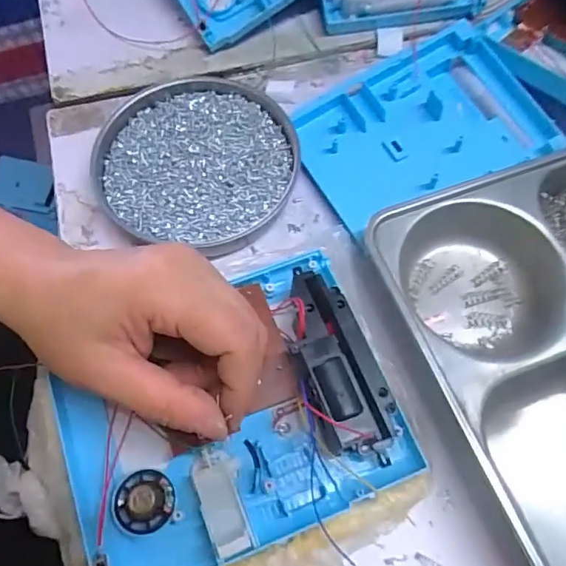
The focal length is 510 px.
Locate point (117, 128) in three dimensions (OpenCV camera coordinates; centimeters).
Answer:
(-12.0, -11.1, 36.7)

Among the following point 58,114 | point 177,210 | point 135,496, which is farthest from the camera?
point 58,114

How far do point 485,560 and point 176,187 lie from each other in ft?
0.954

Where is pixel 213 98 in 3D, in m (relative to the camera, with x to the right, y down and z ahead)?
(-0.051, -0.135, 0.372)

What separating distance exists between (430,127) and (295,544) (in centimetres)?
28.5

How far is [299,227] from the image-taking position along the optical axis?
34.9cm

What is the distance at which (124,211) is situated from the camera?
0.339 meters

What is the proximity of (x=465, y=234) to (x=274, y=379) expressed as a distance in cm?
16.0

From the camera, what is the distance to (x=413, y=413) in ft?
0.931

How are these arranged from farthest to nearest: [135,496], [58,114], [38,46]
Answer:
[38,46], [58,114], [135,496]

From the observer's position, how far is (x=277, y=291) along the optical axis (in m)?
0.294

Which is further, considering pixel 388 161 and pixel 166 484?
pixel 388 161

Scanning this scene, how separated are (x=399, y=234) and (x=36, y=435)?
233 millimetres

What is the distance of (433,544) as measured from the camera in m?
0.274

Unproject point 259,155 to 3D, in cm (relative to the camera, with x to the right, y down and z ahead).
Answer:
(-1.7, -9.0, 35.9)

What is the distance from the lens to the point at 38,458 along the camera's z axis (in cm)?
26.1

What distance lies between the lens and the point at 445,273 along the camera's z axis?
33.1cm

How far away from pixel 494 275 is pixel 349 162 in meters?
0.126

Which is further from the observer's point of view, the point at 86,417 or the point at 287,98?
the point at 287,98

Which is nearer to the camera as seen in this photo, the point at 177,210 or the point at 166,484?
the point at 166,484

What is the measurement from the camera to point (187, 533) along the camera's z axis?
0.241 m

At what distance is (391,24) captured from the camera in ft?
1.336

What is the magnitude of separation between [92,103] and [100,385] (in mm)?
257
